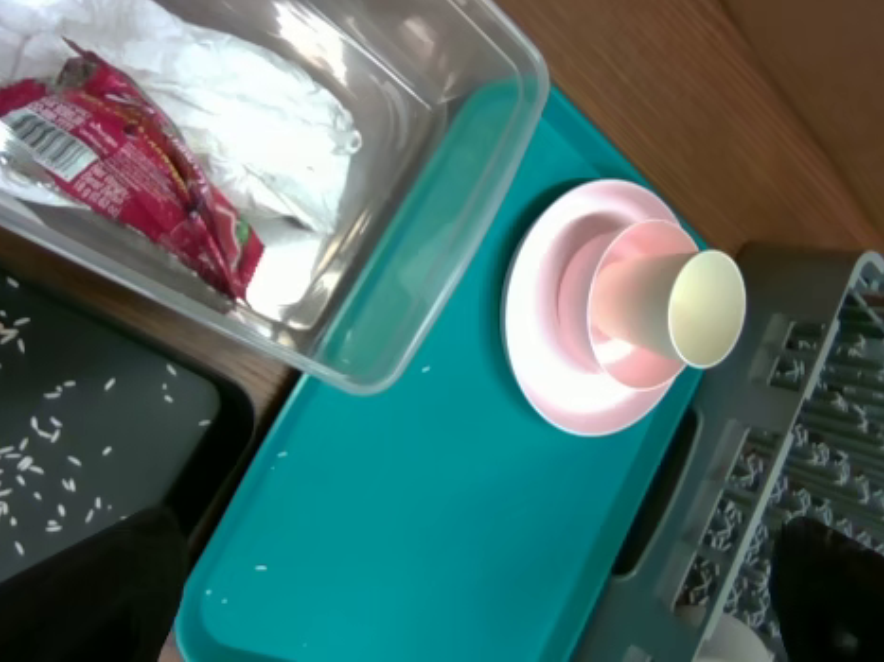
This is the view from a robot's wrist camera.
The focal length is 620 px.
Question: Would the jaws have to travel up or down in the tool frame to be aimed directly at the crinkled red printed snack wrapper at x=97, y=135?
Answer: up

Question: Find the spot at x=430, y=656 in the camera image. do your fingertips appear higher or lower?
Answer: higher

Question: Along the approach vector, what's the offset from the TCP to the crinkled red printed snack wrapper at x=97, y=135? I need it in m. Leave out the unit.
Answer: 0.183

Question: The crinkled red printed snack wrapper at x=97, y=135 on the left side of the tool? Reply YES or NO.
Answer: YES

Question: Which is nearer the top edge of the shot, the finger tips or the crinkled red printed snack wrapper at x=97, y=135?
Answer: the crinkled red printed snack wrapper at x=97, y=135

